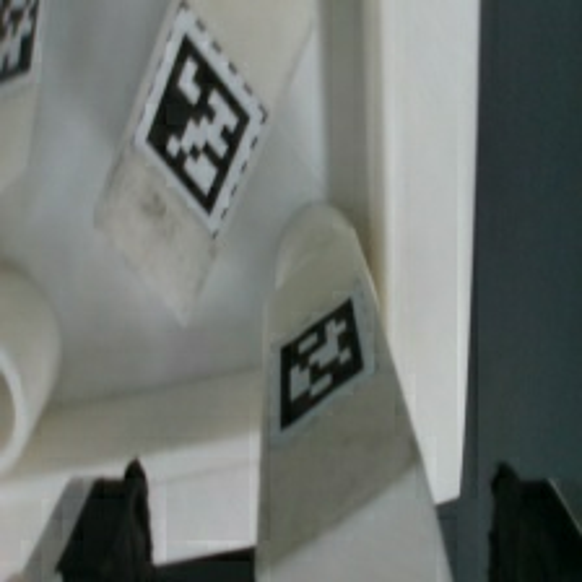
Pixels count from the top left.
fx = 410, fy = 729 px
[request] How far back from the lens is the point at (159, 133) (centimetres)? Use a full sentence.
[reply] From the lens, the point at (159, 133) is about 11.3 cm away.
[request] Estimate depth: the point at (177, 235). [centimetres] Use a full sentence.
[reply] The z-distance from the camera to the point at (177, 235) is 11.9 cm.
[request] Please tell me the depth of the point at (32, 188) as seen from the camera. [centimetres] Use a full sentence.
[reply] The distance from the camera to the point at (32, 188) is 14.3 cm.
